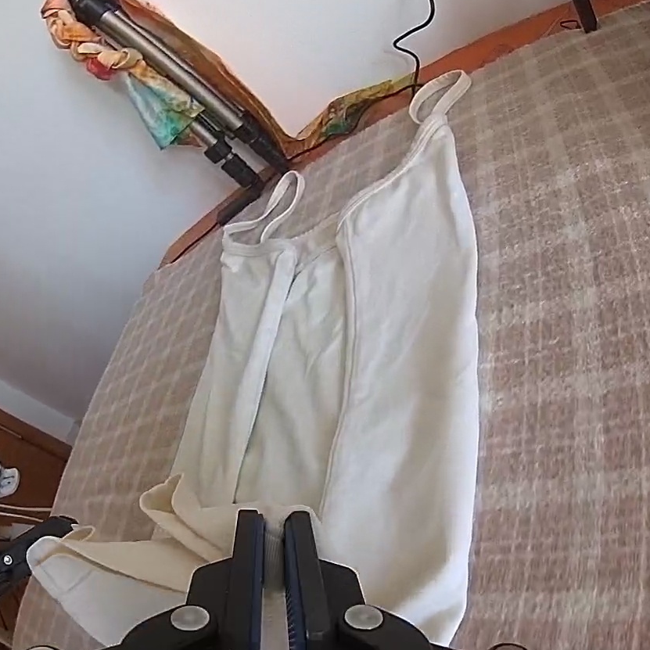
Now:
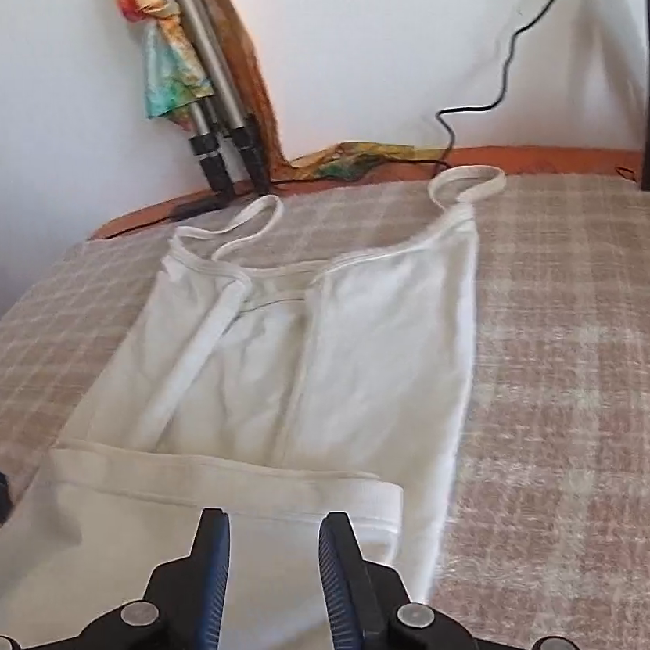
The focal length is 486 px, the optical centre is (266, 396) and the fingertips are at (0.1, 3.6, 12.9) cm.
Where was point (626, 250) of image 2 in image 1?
[583, 93]
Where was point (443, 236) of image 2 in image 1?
[426, 148]
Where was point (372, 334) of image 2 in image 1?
[395, 248]
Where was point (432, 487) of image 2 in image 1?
[463, 343]
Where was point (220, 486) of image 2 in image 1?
[318, 411]
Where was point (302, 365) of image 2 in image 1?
[350, 294]
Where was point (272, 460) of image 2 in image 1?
[348, 372]
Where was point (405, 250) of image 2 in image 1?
[400, 173]
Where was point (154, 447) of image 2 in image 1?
[260, 404]
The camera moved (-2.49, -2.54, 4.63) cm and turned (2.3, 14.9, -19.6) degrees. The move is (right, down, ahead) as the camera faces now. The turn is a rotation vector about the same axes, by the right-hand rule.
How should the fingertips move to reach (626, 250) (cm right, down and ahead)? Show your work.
Match in image 1: (583, 93)
Lens distortion: too large to triangulate
Estimated depth ≈ 21.3 cm
Right of the camera ≈ 20.7 cm
Down from the camera ≈ -8.4 cm
Offset = (right, down, depth) - fingertips = (20.7, -8.4, 21.3) - (0.1, 3.6, 12.9) = (20.6, -12.0, 8.4) cm
Would the fingertips close on that exact spot? no
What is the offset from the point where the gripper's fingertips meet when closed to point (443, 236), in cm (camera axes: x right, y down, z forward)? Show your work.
Match in image 1: (426, 148)
Lens distortion: too large to triangulate
Estimated depth ≈ 24.6 cm
Right of the camera ≈ 9.8 cm
Down from the camera ≈ -8.8 cm
Offset = (right, down, depth) - fingertips = (9.8, -8.8, 24.6) - (0.1, 3.6, 12.9) = (9.7, -12.4, 11.7) cm
Would the fingertips close on that exact spot? no
